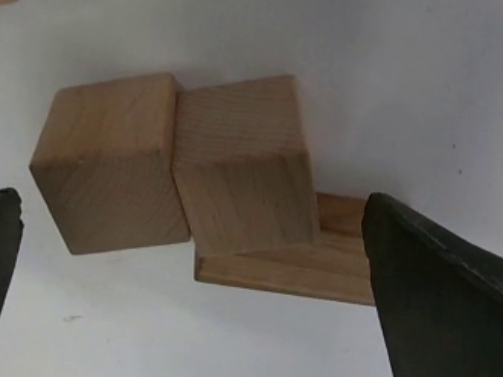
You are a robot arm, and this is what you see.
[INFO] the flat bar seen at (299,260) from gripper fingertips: 39 mm.
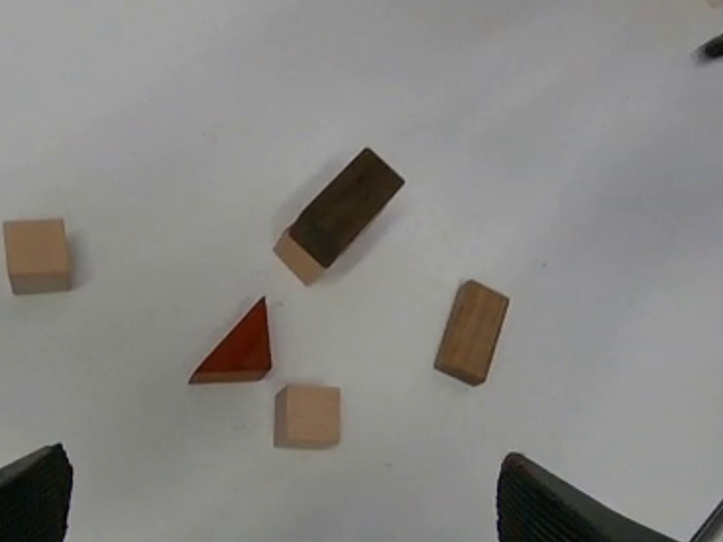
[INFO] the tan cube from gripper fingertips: 261 mm.
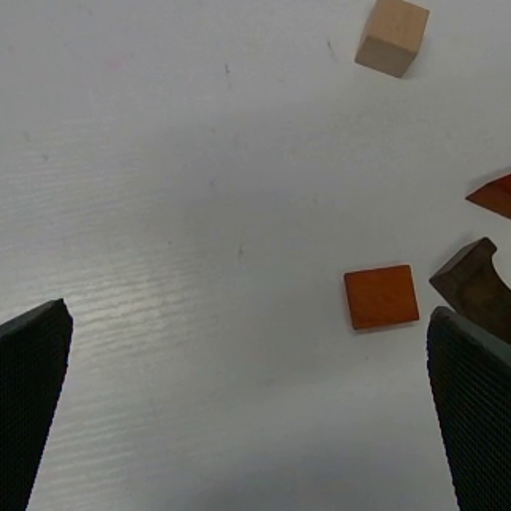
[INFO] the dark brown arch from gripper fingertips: 226 mm.
